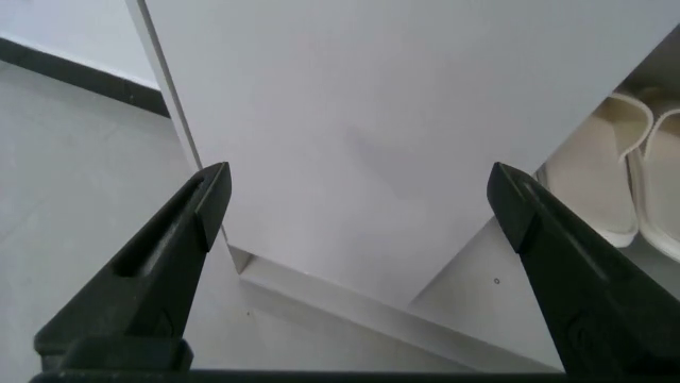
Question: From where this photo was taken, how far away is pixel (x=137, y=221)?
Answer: 22.3 inches

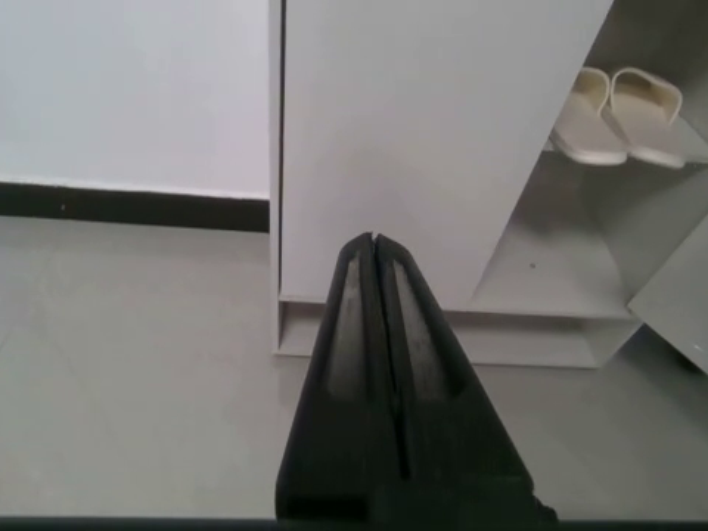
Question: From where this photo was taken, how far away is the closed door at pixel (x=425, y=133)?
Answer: 14.5 inches

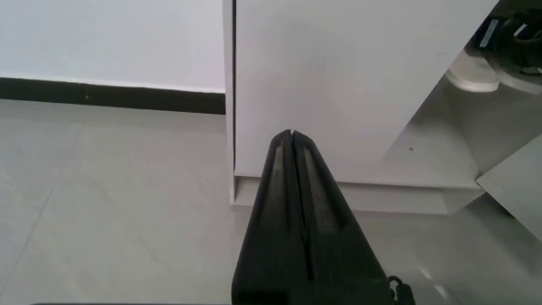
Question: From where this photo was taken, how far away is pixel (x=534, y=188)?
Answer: 15.6 inches

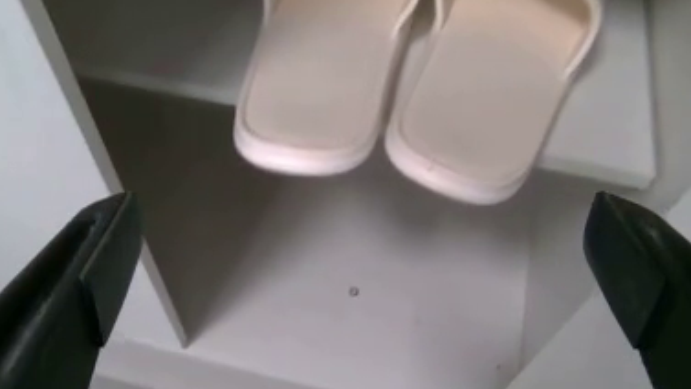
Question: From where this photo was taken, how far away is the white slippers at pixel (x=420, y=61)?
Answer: 12.4 inches

